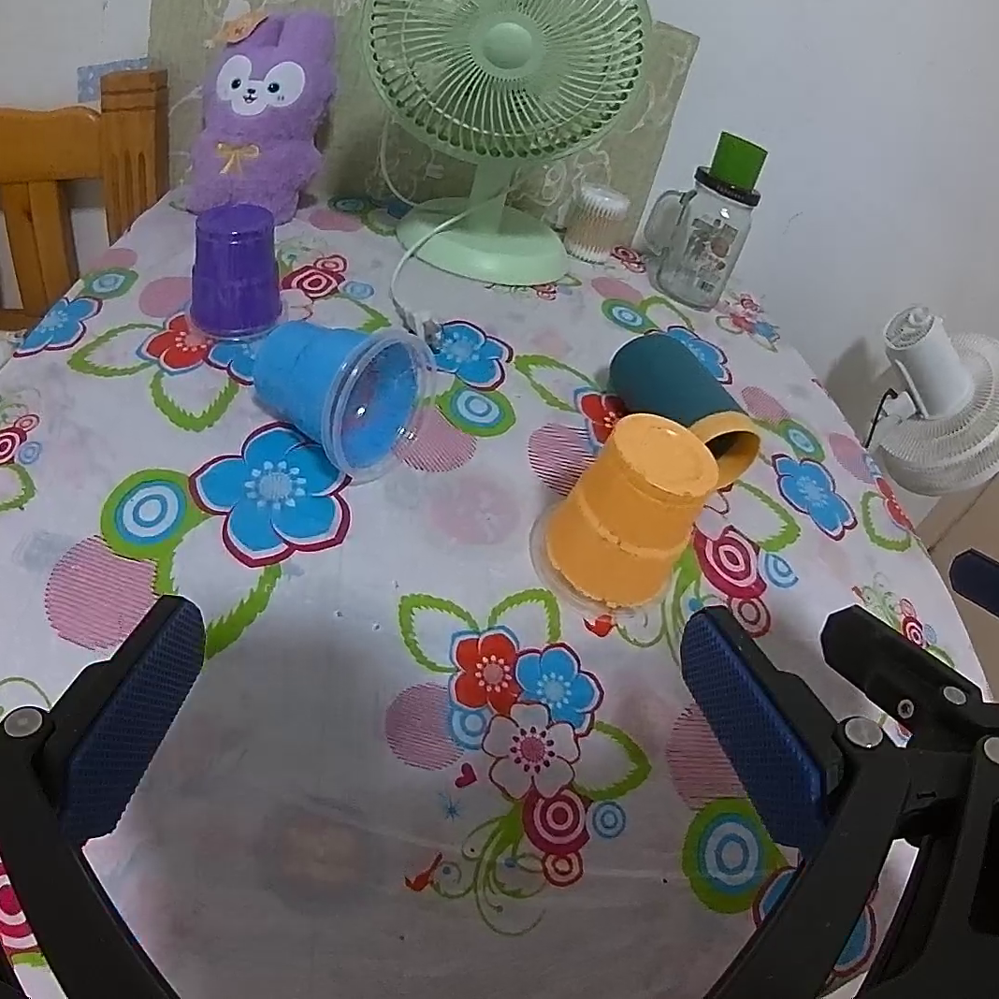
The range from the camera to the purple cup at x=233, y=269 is 34.2 cm.
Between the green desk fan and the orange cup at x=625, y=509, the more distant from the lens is the green desk fan.
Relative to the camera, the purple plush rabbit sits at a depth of 45.7 cm.
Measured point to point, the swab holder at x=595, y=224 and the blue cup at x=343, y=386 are 41.8 cm apart.
